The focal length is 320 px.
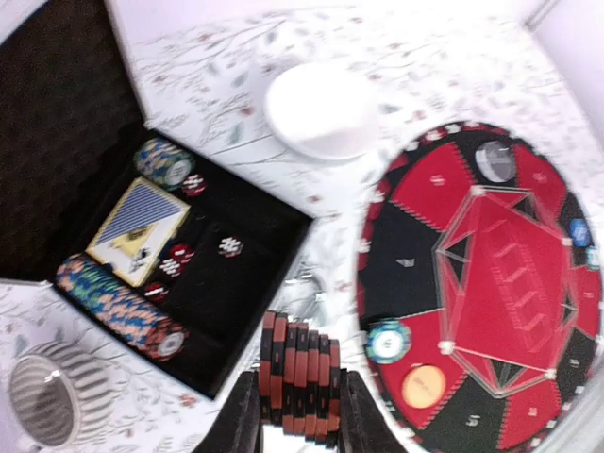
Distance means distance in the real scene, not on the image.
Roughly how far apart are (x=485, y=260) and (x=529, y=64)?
469 millimetres

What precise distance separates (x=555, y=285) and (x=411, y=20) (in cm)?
48.4

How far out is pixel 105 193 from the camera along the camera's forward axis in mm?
272

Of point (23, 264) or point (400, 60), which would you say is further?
point (400, 60)

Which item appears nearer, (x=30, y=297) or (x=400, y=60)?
(x=30, y=297)

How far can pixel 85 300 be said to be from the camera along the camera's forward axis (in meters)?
0.245

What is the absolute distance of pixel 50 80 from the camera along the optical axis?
0.140m

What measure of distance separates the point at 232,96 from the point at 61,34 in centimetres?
24.6

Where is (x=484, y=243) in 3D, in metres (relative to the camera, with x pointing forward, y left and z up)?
(0.358, -0.232, -0.027)

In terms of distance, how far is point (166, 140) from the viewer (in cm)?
30.0

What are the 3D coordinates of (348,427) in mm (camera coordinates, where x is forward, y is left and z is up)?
(63, -11, -47)

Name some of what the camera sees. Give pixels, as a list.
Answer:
- case [247,311]

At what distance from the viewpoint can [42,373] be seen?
0.644 feet

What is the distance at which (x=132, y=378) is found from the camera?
0.266 meters

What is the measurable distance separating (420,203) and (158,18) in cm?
41.7

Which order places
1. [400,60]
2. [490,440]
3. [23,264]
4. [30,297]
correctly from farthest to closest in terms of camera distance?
[400,60]
[490,440]
[30,297]
[23,264]

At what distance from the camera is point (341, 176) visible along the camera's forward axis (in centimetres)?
35.4

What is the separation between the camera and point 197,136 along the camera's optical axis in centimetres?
34.2
